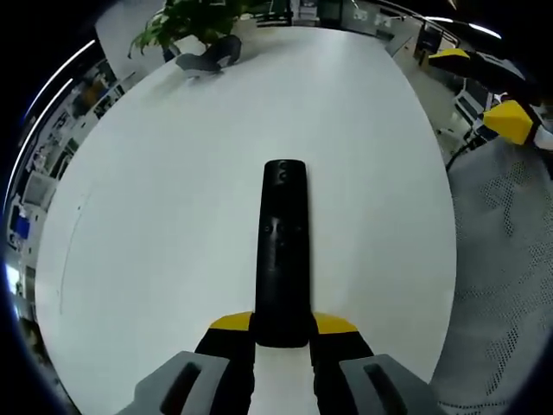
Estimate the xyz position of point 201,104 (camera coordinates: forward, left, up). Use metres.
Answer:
(0.242, 0.146, 0.203)

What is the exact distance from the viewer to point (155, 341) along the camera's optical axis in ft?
0.375

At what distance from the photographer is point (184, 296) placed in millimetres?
133

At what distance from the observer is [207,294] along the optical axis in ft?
0.440

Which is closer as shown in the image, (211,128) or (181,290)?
(181,290)

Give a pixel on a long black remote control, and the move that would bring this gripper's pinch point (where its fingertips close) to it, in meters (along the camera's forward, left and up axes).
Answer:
[283,246], offset (0.001, -0.001, 0.033)

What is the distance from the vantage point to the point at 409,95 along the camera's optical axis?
0.250 m

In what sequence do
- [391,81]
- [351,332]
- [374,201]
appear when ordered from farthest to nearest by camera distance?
1. [391,81]
2. [374,201]
3. [351,332]

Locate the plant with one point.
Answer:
(194, 22)

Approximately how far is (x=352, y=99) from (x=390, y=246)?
231 millimetres

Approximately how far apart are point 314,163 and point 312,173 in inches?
0.51

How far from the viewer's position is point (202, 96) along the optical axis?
255mm

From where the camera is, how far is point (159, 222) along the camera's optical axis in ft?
0.528

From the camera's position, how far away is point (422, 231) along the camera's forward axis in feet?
0.478

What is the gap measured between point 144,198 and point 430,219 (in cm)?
32.9

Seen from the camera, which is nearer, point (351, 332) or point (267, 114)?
point (351, 332)

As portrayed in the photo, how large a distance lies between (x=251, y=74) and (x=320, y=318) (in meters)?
0.411

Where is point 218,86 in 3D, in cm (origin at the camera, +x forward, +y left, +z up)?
(26.7, 13.4, 26.7)

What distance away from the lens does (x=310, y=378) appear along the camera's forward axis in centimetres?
10.5

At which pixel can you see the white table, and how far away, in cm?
(173, 190), 17.5 cm
